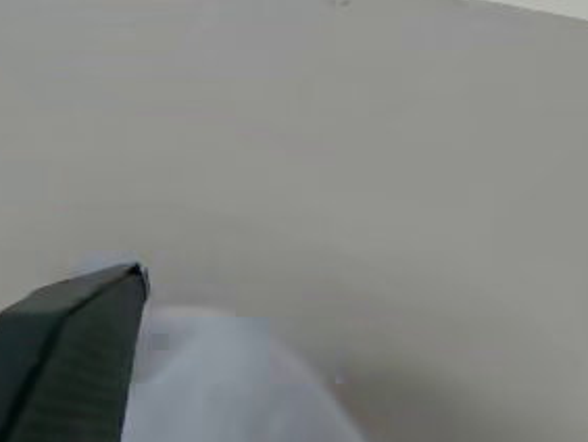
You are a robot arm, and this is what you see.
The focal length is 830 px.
what depth is the spot at (53, 297) at
I need it in cm. -> around 8.7 cm
Is the gap between the camera and the spot at (124, 299) smaller than 4 cm? Write 1 for yes and 0 for no. -> 0
Find the distance between the spot at (86, 370) and the camera. I need it in cm. -> around 8.3 cm
Find the depth of the spot at (30, 395). I need it in cm. -> around 6.9 cm
What is the distance between the camera and the spot at (74, 342) in cm? -> around 8.0 cm
